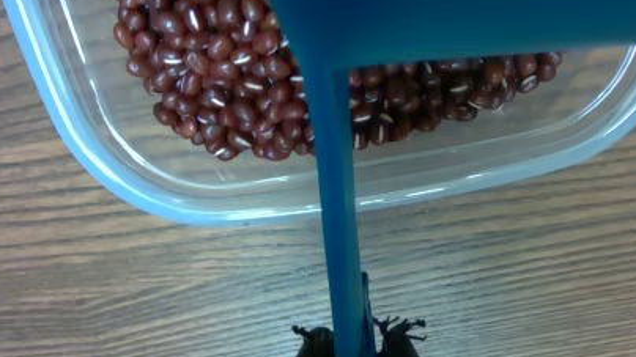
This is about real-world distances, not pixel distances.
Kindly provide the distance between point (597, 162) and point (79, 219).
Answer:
21.8 centimeters
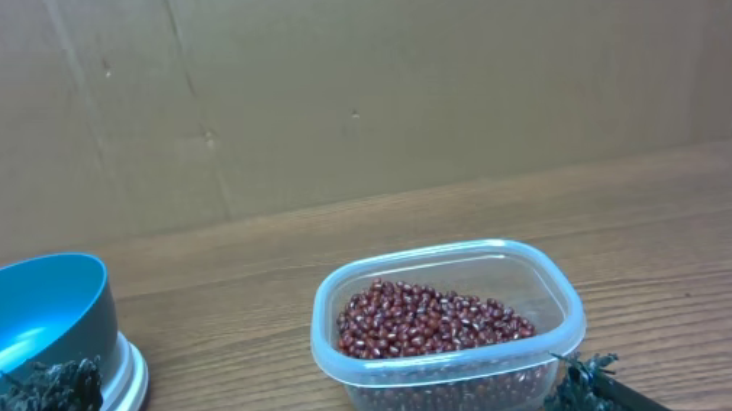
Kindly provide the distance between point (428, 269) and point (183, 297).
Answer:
27.7 centimeters
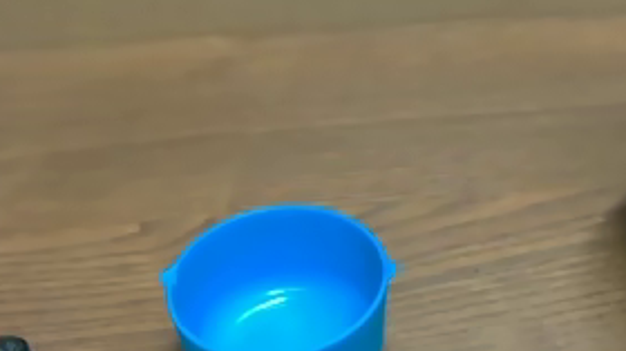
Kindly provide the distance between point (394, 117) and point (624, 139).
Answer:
14.9 centimeters
